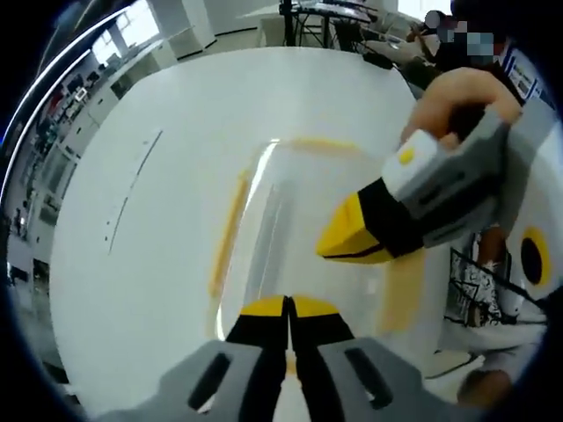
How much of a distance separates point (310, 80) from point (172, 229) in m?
0.402

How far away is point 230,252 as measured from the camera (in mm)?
217

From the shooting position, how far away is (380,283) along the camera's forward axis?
18.8cm

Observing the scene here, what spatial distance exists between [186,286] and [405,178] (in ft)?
0.831

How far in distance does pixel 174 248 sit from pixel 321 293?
0.666ft

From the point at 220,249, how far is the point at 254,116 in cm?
23.5

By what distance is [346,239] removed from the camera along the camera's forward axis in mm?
94

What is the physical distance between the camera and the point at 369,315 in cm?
17.5

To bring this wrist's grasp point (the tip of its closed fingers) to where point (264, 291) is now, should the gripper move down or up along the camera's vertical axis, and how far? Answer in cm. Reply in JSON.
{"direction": "down", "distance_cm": 4.2}

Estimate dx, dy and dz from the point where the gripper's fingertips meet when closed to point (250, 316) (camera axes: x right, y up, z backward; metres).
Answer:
(-0.014, 0.000, 0.049)

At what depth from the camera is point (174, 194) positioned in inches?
10.09

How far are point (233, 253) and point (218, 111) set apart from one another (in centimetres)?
28.5

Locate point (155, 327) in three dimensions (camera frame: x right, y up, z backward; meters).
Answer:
(-0.192, -0.173, -0.180)

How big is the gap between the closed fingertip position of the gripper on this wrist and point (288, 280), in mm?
82

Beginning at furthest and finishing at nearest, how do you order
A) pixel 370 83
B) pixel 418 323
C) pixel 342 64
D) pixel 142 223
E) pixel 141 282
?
pixel 342 64, pixel 370 83, pixel 142 223, pixel 141 282, pixel 418 323

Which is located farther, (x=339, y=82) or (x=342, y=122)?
(x=339, y=82)

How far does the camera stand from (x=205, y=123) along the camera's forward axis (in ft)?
1.024

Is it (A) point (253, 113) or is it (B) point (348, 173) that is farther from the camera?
(A) point (253, 113)

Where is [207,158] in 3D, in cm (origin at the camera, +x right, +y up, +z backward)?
(-12.8, 8.4, -27.6)

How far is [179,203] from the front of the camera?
250 mm

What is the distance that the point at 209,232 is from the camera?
0.229m

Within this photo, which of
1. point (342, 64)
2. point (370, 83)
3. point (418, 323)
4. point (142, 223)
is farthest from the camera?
point (342, 64)

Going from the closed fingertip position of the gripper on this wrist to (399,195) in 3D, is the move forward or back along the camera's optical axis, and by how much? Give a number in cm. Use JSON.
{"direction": "back", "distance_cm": 5.8}

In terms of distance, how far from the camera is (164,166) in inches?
11.08

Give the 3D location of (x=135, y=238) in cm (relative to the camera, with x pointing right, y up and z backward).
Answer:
(-25.2, -4.8, -23.4)

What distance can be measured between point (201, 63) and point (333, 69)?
0.474 meters

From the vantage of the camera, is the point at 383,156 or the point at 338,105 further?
the point at 338,105
